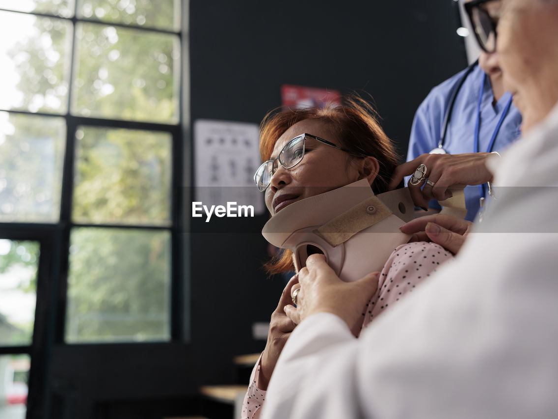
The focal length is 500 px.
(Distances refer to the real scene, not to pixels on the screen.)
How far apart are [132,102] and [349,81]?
171 cm

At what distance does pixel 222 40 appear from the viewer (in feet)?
12.4

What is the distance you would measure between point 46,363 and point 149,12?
103 inches

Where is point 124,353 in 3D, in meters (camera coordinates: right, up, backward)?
(-0.96, -0.90, -3.13)

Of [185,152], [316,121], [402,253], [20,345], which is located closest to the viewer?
[402,253]

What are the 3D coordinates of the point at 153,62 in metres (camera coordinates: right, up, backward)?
(-0.96, 1.12, -3.83)

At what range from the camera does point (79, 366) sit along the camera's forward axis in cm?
303

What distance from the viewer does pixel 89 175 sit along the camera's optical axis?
343 centimetres

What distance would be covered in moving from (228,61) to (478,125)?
104 inches

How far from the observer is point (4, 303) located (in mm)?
3111

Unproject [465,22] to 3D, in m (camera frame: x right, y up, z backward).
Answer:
(1.37, 1.37, -3.72)

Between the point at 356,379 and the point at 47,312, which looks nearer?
the point at 356,379

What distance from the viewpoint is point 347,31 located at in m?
4.20

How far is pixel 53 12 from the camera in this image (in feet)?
11.9

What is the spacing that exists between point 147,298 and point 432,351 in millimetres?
3211

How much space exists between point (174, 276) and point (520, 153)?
3217 millimetres

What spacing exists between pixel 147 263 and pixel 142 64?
1510 millimetres

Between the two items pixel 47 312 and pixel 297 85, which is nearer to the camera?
pixel 47 312

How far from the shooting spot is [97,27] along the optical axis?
371 cm

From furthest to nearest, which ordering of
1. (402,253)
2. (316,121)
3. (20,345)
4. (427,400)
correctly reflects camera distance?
(20,345)
(316,121)
(402,253)
(427,400)

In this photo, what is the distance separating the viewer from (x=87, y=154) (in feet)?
11.3

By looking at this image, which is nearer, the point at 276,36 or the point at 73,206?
the point at 73,206

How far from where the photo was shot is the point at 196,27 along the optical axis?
3743 mm
